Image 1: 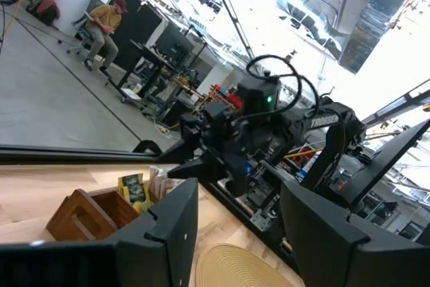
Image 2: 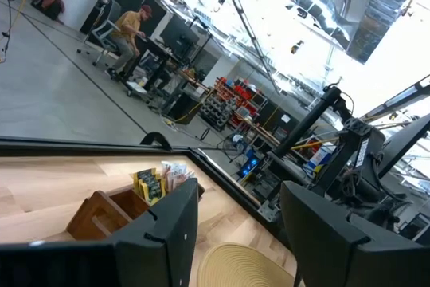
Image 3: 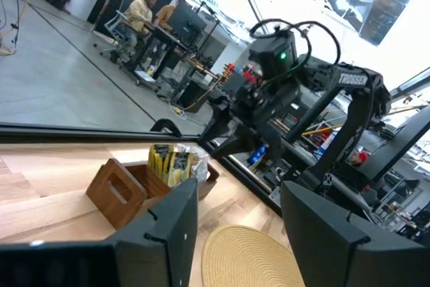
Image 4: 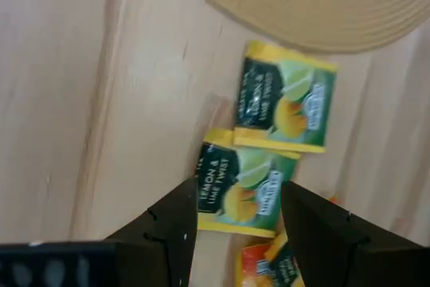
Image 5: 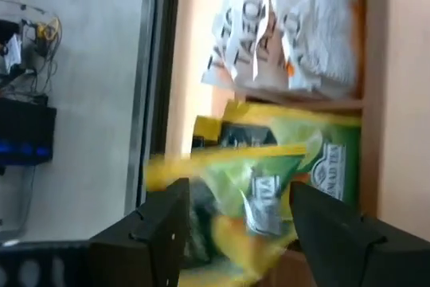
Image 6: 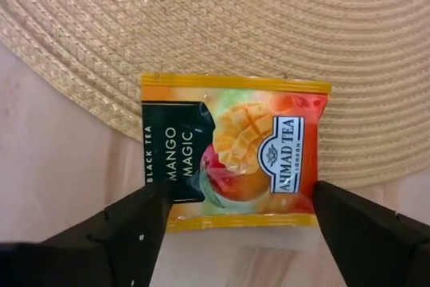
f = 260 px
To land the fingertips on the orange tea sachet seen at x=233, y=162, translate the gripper 0.004 m left, 0.012 m up and 0.002 m forward.
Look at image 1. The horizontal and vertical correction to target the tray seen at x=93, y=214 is 0.161 m left and 0.126 m down.
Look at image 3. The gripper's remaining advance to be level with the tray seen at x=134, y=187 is 0.194 m.
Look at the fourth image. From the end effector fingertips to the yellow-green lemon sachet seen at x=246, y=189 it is 0.063 m.
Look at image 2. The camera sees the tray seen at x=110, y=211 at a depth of 0.309 m.
